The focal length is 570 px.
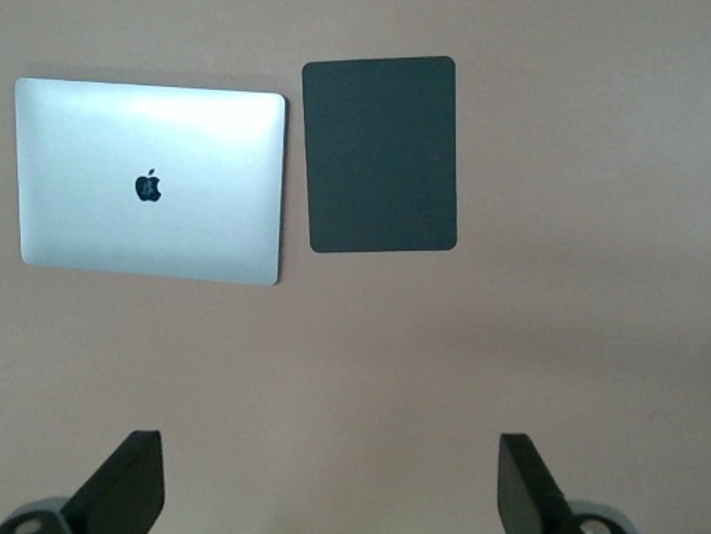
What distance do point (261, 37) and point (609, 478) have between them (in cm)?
64.1

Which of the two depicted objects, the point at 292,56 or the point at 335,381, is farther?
the point at 335,381

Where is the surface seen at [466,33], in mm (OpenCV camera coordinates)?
(117, -245, 588)

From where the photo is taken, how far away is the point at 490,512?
69.3cm

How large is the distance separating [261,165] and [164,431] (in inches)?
13.58

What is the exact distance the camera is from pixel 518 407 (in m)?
0.67

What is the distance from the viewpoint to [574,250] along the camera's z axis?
625 millimetres

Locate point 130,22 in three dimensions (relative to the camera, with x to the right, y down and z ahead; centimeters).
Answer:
(-24.3, -26.4, 60.9)

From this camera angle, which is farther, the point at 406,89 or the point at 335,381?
the point at 335,381

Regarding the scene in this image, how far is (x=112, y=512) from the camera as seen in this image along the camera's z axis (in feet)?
0.41

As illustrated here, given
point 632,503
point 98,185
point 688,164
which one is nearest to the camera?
point 688,164

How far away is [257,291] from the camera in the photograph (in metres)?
0.66

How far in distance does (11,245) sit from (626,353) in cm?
71.9

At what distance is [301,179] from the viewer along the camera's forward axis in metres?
0.63

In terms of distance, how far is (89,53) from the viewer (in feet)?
2.03

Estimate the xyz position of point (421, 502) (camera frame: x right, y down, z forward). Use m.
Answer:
(0.079, 0.283, 0.696)

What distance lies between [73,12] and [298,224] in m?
0.34

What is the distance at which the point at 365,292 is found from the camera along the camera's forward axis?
650 millimetres

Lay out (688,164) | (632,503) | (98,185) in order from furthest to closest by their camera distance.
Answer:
1. (632,503)
2. (98,185)
3. (688,164)

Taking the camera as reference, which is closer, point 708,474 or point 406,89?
point 406,89

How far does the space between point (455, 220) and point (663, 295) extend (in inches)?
9.74

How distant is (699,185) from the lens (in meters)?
0.60

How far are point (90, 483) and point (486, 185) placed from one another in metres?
0.55
